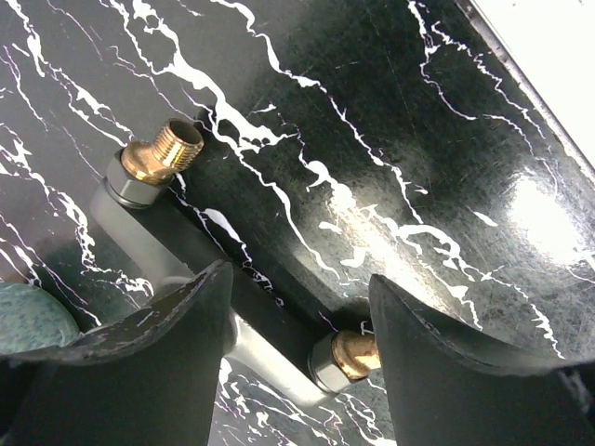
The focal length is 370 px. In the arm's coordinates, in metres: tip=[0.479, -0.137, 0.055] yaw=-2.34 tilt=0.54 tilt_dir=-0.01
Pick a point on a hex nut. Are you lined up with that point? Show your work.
Hex nut: pixel (137, 194)
Spot straight below the gripper: (328, 230)
Error right in the image ≈ -0.083 m
Error up in the image ≈ 0.021 m
Image right, in the arm's axes = (cos(yaw), sin(yaw)) = (cos(-2.34), sin(-2.34)) = (-0.696, -0.718)
Image up, in the arm's axes = (-sin(yaw), cos(yaw)) = (0.718, -0.696)
Move = error right × image right + error up × image up = -0.083 × (-0.696, -0.718) + 0.021 × (0.718, -0.696) = (0.073, 0.045) m
Goal = tip + move = (0.479, -0.137) + (0.073, 0.045) = (0.552, -0.092) m
Distance to move = √(0.073² + 0.045²) = 0.086 m
Lined up (within 0.02 m)? 0.086 ≥ 0.02, so no
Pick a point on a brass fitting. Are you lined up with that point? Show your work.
Brass fitting: pixel (152, 163)
Spot straight below the gripper: (328, 230)
Error right in the image ≈ -0.073 m
Error up in the image ≈ 0.037 m
Image right, in the arm's axes = (cos(yaw), sin(yaw)) = (cos(-2.34), sin(-2.34)) = (-0.696, -0.718)
Image up, in the arm's axes = (-sin(yaw), cos(yaw)) = (0.718, -0.696)
Move = error right × image right + error up × image up = -0.073 × (-0.696, -0.718) + 0.037 × (0.718, -0.696) = (0.077, 0.027) m
Goal = tip + move = (0.479, -0.137) + (0.077, 0.027) = (0.556, -0.110) m
Distance to move = √(0.077² + 0.027²) = 0.082 m
Lined up (within 0.02 m)? 0.082 ≥ 0.02, so no
